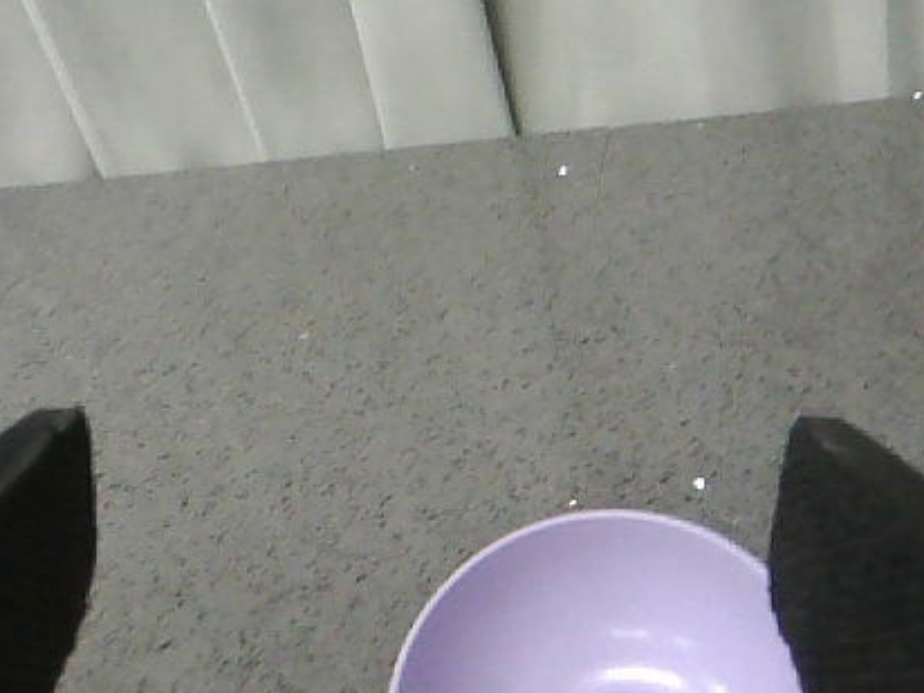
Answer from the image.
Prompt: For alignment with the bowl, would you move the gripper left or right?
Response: right

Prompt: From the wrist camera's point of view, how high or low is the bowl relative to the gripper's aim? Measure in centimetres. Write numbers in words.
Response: down twenty-one centimetres

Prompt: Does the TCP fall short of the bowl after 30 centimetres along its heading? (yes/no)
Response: no

